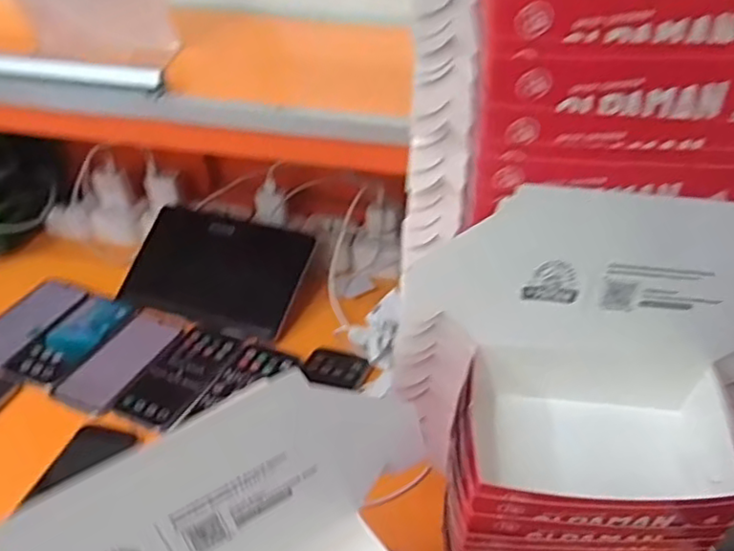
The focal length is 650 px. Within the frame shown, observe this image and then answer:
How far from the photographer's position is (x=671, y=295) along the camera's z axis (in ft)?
1.43

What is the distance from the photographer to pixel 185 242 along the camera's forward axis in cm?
95.2

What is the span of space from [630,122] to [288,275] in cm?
61.2

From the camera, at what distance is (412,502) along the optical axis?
0.59 m

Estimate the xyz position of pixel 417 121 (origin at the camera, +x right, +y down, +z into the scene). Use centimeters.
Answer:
(4.2, -12.1, 54.6)

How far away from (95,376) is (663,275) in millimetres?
650

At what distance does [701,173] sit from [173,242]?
728mm

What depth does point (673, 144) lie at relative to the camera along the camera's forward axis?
39.8 cm

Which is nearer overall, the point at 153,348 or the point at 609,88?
the point at 609,88

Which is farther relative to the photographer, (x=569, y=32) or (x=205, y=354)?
(x=205, y=354)

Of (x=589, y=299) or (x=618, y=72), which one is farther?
(x=589, y=299)

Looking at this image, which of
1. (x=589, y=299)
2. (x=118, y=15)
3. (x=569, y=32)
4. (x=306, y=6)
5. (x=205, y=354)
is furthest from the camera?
(x=306, y=6)

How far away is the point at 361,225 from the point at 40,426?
0.49 m

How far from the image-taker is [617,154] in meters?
0.41

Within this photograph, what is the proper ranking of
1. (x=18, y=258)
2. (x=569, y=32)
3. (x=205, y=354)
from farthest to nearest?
(x=18, y=258) → (x=205, y=354) → (x=569, y=32)

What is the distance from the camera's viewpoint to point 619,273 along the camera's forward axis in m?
0.43

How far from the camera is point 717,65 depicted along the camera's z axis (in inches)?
14.52

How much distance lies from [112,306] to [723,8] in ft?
2.55

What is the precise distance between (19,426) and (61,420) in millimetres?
46

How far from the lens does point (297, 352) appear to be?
31.88 inches

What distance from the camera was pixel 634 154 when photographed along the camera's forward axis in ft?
1.33

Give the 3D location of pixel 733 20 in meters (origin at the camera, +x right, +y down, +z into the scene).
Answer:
(0.193, -0.131, 0.355)

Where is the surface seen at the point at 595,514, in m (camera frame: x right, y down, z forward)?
(0.149, 0.155, 0.397)
